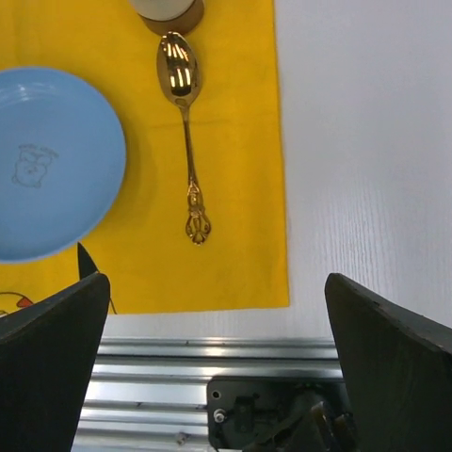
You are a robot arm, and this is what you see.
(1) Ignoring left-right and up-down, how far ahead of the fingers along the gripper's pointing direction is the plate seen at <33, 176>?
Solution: 21.6 centimetres
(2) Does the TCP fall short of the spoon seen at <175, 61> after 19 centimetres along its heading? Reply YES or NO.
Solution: YES
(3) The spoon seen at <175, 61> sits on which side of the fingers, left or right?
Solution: left
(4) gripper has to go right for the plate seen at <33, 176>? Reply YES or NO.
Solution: NO
